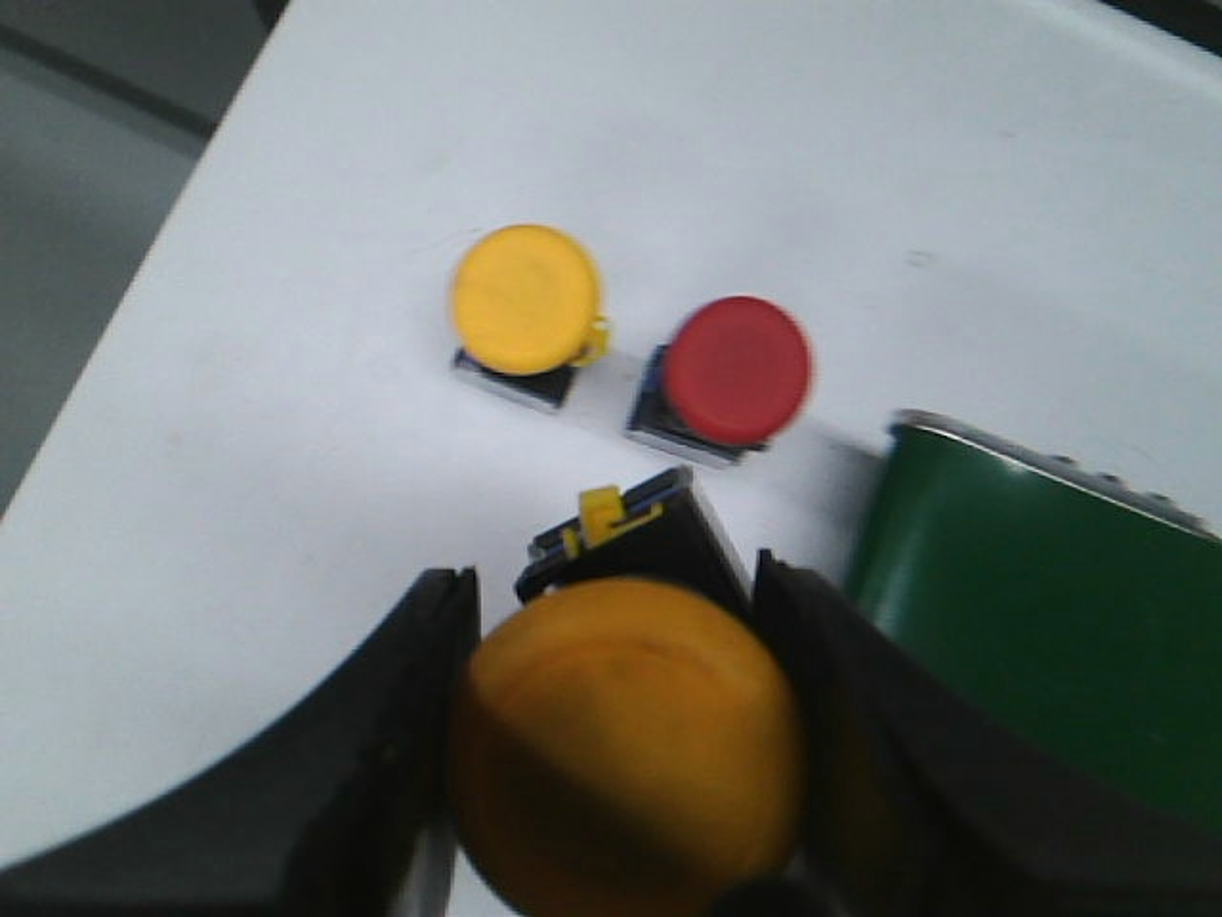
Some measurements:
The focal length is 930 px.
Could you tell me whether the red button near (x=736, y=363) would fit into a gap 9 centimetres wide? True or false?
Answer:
true
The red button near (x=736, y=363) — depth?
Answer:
Roughly 23.4 centimetres from the viewpoint.
